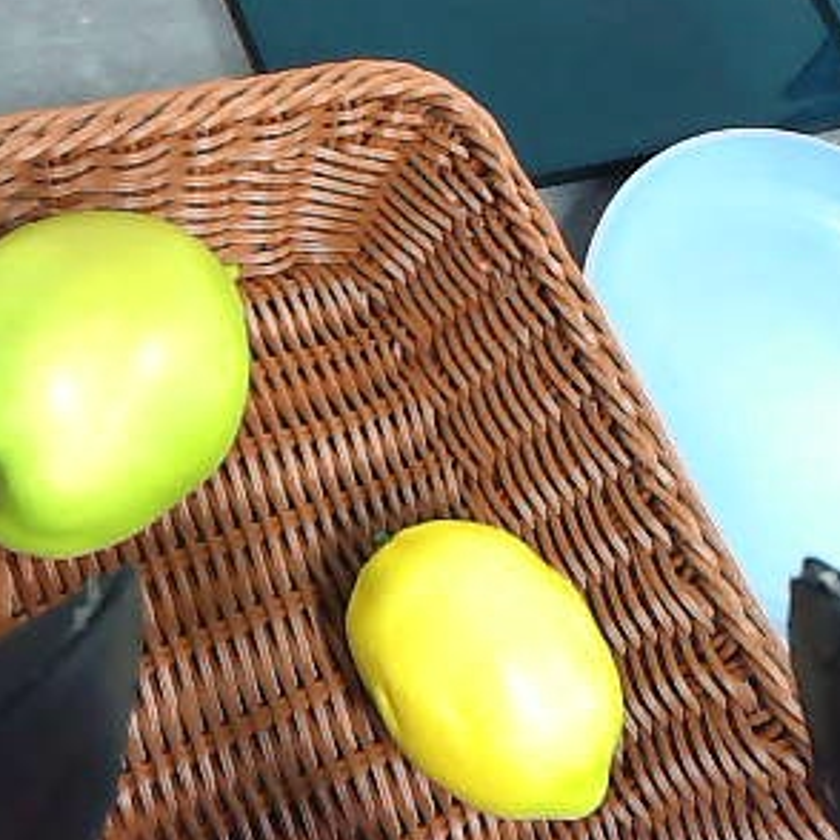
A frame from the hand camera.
A grasp on the lemon located at (484,658) requires a jaw opening of about 5.6 centimeters.
